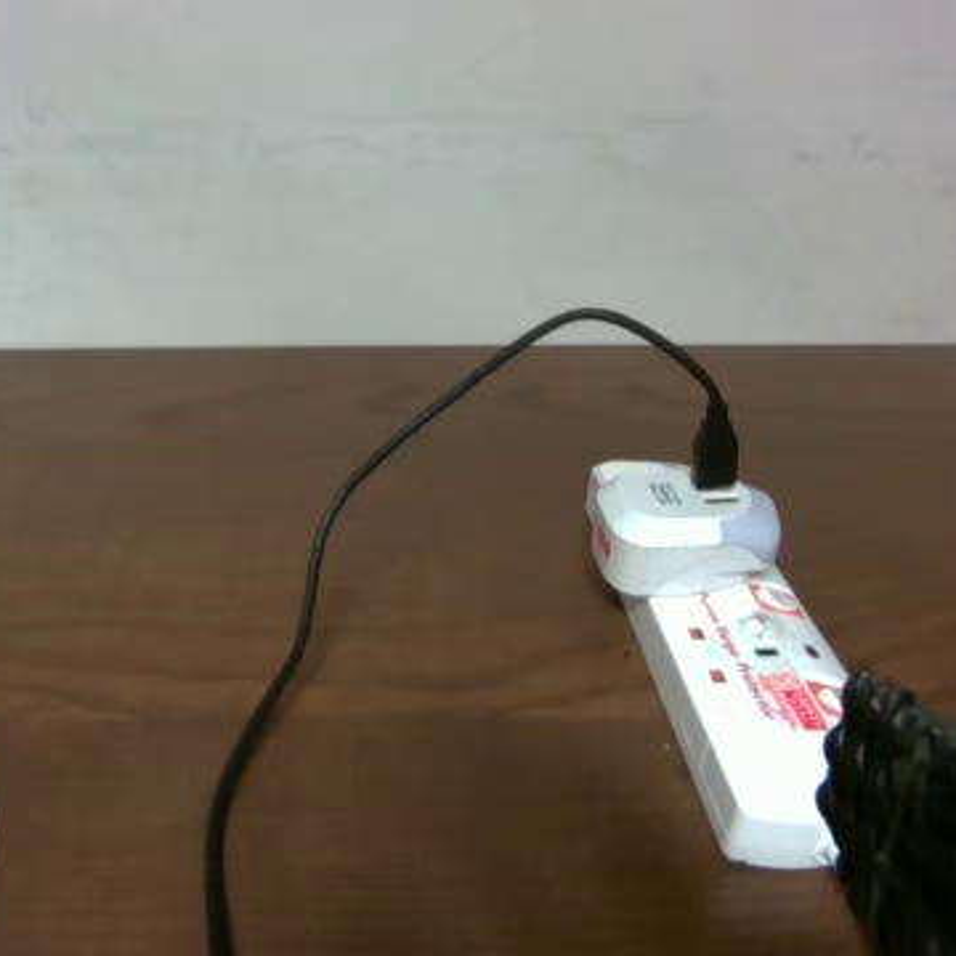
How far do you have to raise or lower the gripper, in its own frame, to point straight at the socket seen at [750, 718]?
down 124mm
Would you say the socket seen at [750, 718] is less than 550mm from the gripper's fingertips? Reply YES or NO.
YES
